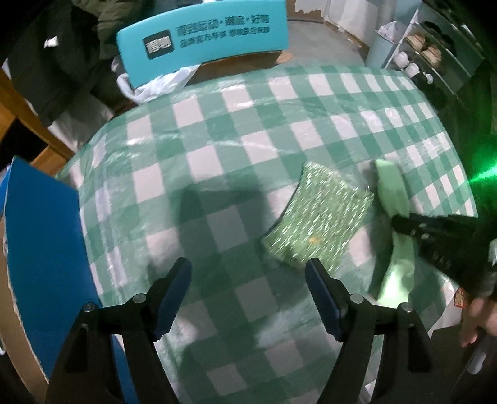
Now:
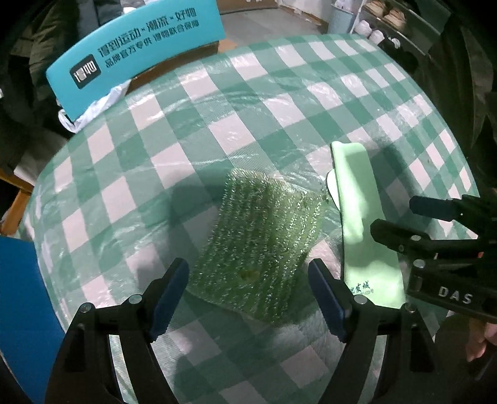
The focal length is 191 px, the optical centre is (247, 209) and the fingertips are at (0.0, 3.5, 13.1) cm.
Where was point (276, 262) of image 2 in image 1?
[335, 234]
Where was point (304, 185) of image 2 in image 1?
[355, 184]
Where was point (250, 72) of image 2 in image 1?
[322, 90]
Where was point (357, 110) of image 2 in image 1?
[393, 137]
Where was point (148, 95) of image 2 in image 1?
[239, 85]
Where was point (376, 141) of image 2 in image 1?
[404, 165]
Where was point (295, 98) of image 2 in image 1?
[352, 119]
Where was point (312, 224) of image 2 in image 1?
[360, 211]
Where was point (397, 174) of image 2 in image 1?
[416, 192]
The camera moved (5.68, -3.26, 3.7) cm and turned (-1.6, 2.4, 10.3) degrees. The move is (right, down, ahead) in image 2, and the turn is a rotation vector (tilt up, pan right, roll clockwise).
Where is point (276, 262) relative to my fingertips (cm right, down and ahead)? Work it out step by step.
Match in image 1: (335, 234)
Lens distortion: too large to triangulate
Estimated depth ≈ 13.4 cm
Right of the camera = (x - centre x) * depth / focal length = (276 - 247) * 13.4 / 191 = 2.0 cm
Down from the camera = (y - centre y) * depth / focal length = (262 - 209) * 13.4 / 191 = 3.7 cm
Offset = (right, down, depth) - fingertips = (2.0, 3.7, 13.4) - (0.0, 3.5, 13.1) = (2.0, 0.2, 0.3) cm
Between the fingers? maybe
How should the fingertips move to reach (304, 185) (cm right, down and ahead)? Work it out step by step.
Match in image 1: (355, 184)
Lens distortion: too large to triangulate
Estimated depth ≈ 15.4 cm
Right of the camera ≈ 4.8 cm
Down from the camera ≈ -2.0 cm
Offset = (right, down, depth) - fingertips = (4.8, -2.0, 15.4) - (0.0, 3.5, 13.1) = (4.8, -5.5, 2.3) cm
Between the fingers? no
